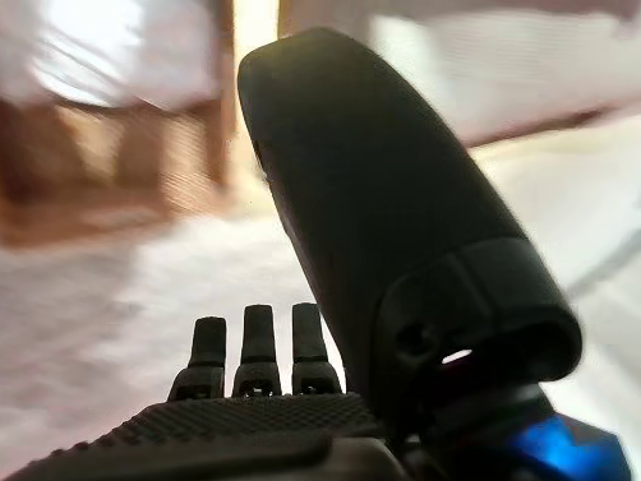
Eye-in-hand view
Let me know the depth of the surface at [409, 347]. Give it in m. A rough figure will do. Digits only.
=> 0.05
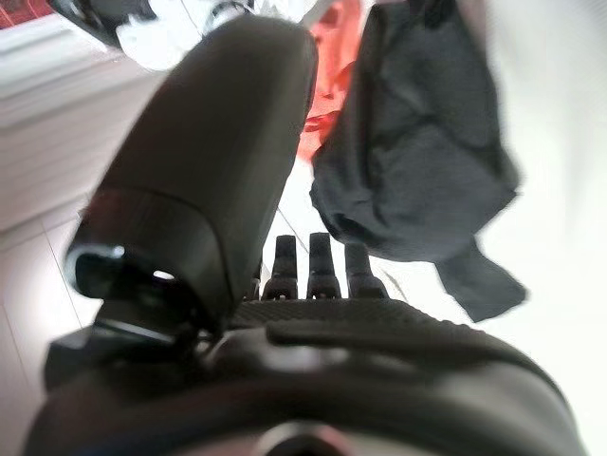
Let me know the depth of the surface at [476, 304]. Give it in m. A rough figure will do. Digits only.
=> 0.42
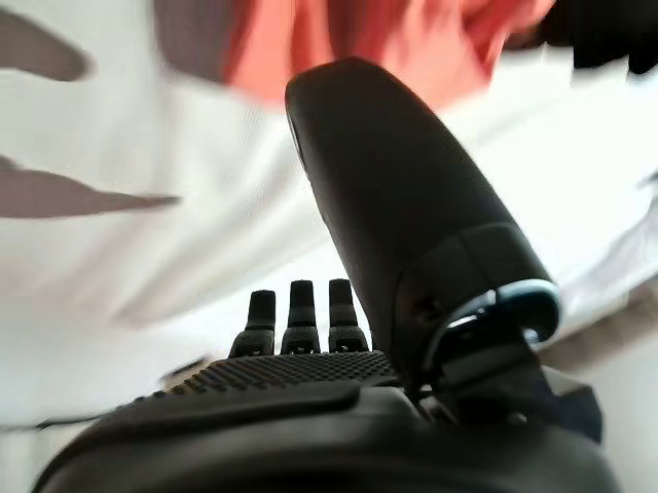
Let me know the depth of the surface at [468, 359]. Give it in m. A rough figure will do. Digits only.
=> 0.05
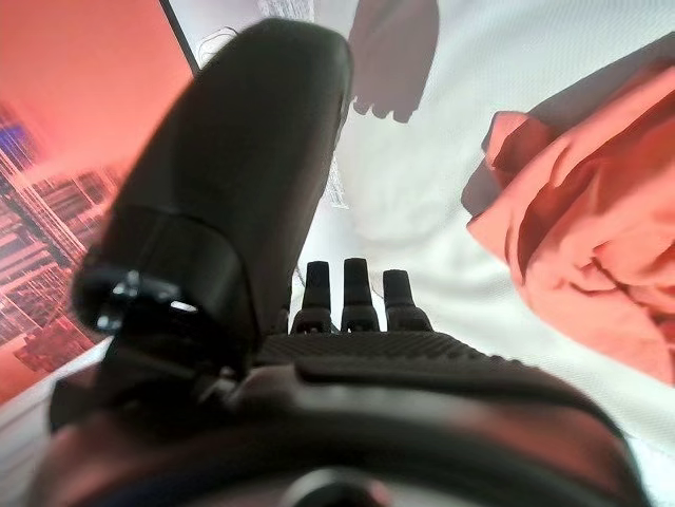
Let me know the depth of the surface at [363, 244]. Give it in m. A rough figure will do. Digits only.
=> 0.62
